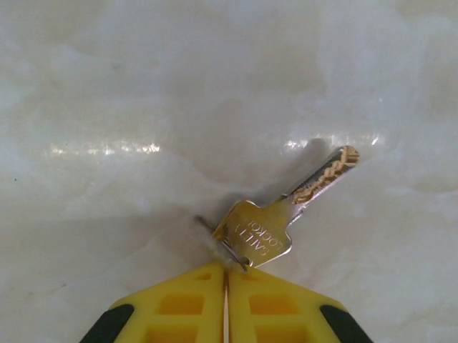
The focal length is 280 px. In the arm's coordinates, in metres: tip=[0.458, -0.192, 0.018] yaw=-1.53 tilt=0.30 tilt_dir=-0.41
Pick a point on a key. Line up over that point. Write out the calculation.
Key: at (253, 236)
Going straight down, the gripper lands at: (226, 276)
Gap right in the image ≈ 0.008 m
Gap up in the image ≈ 0.016 m
Image right, in the arm's axes = (cos(yaw), sin(yaw)) = (cos(-1.53), sin(-1.53)) = (0.041, -0.999)
Image up, in the arm's axes = (-sin(yaw), cos(yaw)) = (0.999, 0.041)
Move = gap right * image right + gap up * image up = 0.008 * (0.041, -0.999) + 0.016 * (0.999, 0.041) = (0.016, -0.007) m
Target = tip + move = (0.458, -0.192) + (0.016, -0.007) = (0.474, -0.199) m
Distance to move = sqrt(0.016^2 + (-0.007)^2) = 0.017 m
Lined up before the move (within 0.02 m)? 0.017 < 0.02, so yes
